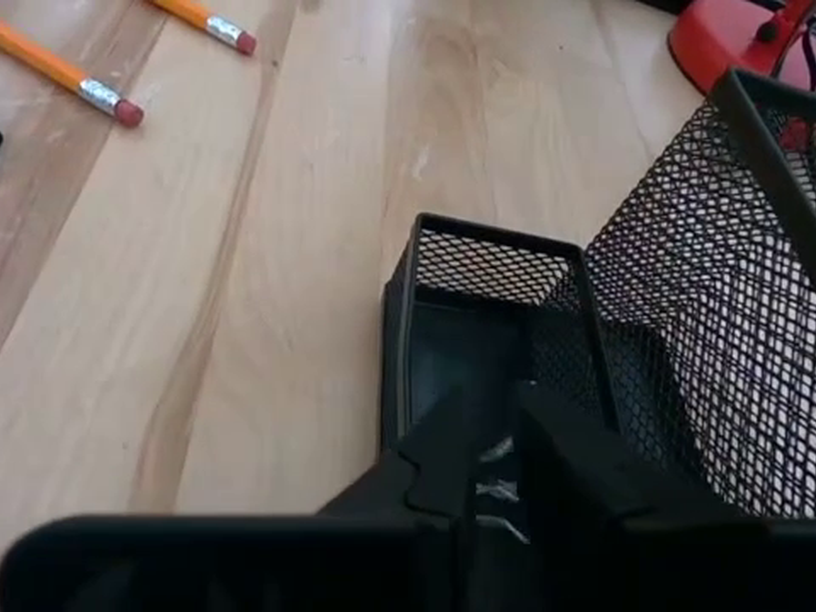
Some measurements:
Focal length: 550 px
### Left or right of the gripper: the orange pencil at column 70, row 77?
left

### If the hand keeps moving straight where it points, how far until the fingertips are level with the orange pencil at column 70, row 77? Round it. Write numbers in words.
ten centimetres

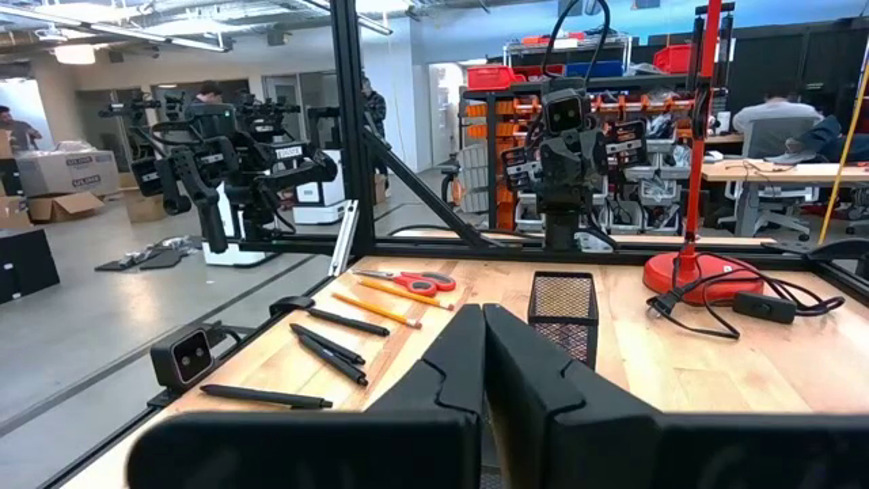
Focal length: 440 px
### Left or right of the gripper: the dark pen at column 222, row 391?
left

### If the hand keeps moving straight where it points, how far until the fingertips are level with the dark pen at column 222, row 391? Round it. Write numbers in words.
twenty-five centimetres

